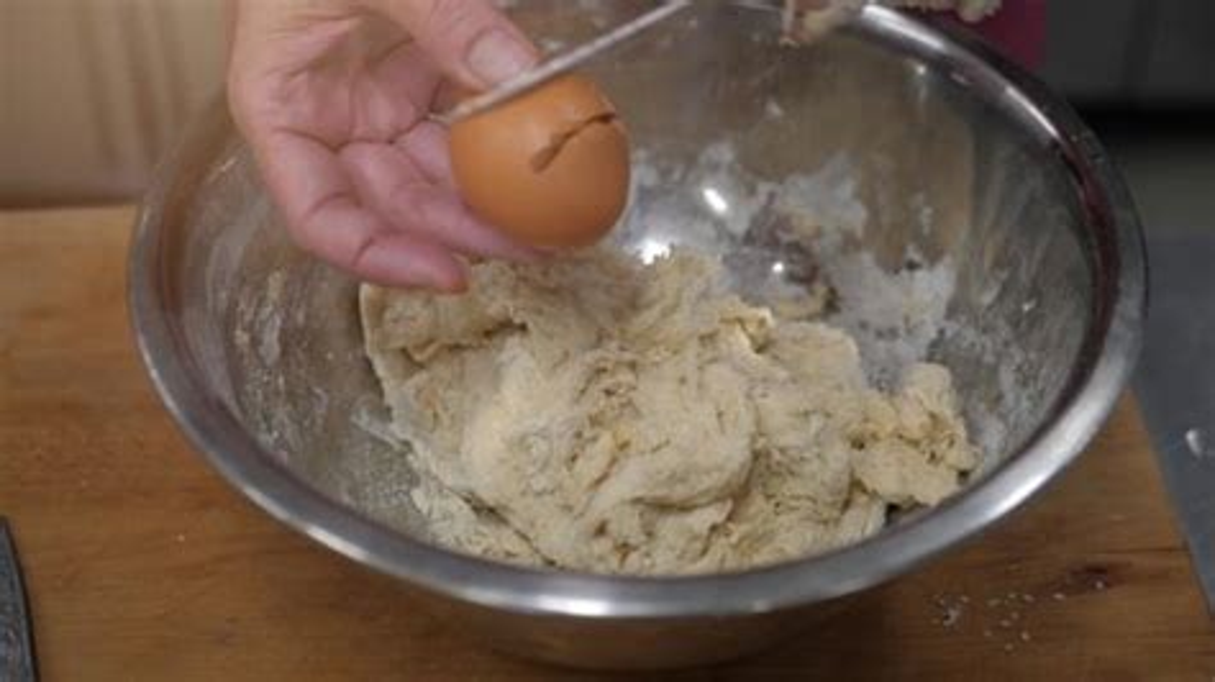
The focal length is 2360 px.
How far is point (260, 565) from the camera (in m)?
0.697
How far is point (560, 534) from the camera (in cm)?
66.5
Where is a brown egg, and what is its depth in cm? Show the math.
Location: (547, 165)
Edge pixels: (452, 162), (626, 167)
Size in pixels = √((626 - 452)² + (167 - 162)²) = 174 px
True size ≈ 4.7 cm
Distance = focal length × true size / size in pixels = 2360 × 4.7 / 174 = 63.7 cm
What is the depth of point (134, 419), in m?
0.736
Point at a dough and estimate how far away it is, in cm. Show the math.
Location: (649, 419)
Edge pixels: (383, 383), (972, 465)
Size in pixels = √((972 - 383)² + (465 - 383)²) = 595 px
True size ≈ 17.2 cm
Distance = focal length × true size / size in pixels = 2360 × 17.2 / 595 = 68.2 cm
